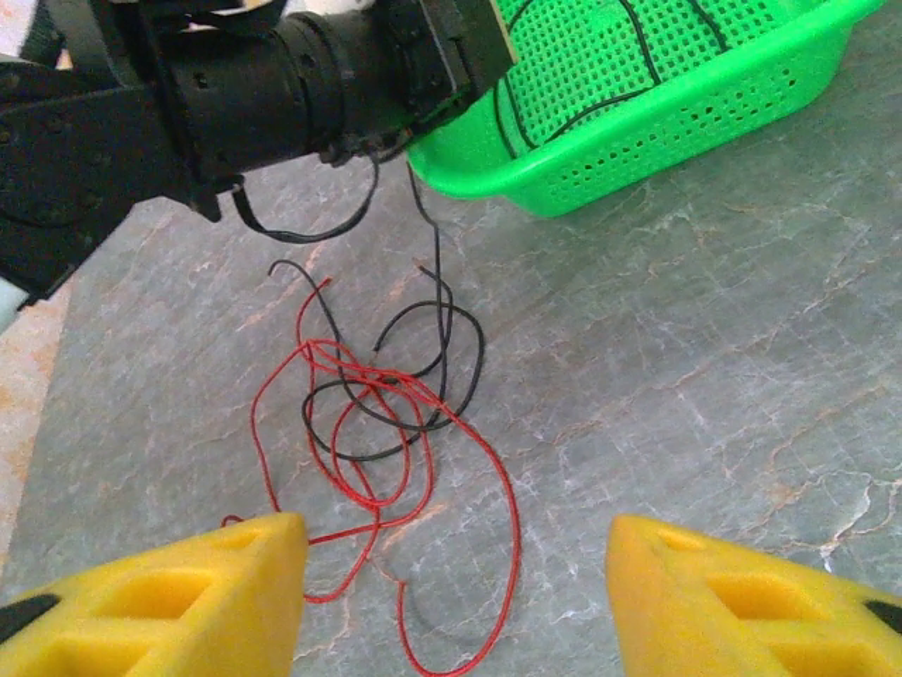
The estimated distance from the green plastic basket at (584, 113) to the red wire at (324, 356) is 27cm.
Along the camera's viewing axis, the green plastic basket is 38cm out.
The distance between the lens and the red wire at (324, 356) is 44cm.
